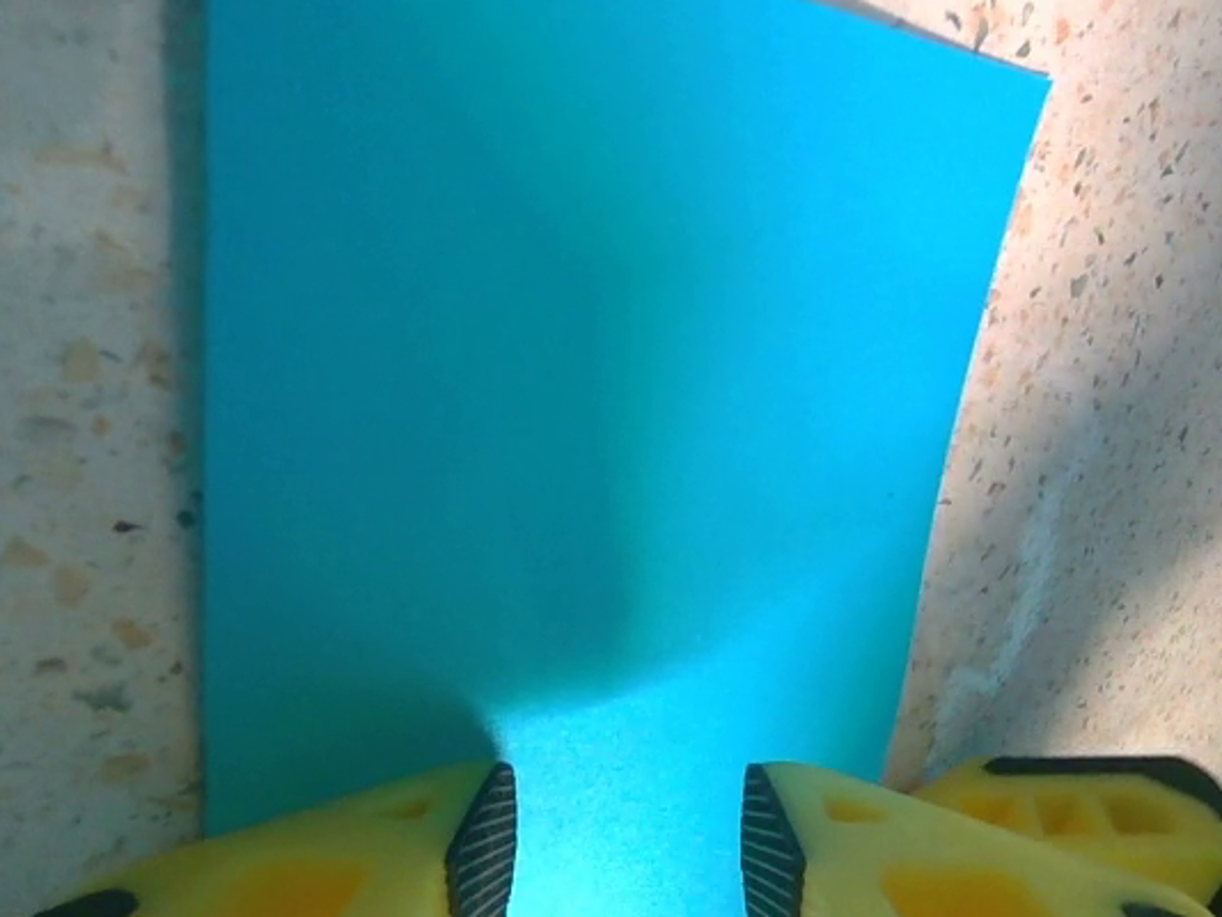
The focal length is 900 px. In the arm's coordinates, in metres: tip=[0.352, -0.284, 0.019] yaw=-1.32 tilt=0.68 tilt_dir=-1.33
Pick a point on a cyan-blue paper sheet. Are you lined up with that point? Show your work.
Cyan-blue paper sheet: at (604, 234)
Spot straight below the gripper: (579, 758)
Offset right in the picture ≈ 0.004 m
Offset up in the picture ≈ 0.057 m
Picture right, in the arm's axes = (cos(yaw), sin(yaw)) = (cos(-1.32), sin(-1.32)) = (0.248, -0.969)
Picture up, in the arm's axes = (-sin(yaw), cos(yaw)) = (0.969, 0.248)
Move = offset right × picture right + offset up × picture up = 0.004 × (0.248, -0.969) + 0.057 × (0.969, 0.248) = (0.056, 0.010) m
Goal = tip + move = (0.352, -0.284) + (0.056, 0.010) = (0.408, -0.274) m
Distance to move = √(0.056² + 0.010²) = 0.057 m
Lined up (within 0.02 m)? 0.057 ≥ 0.02, so no
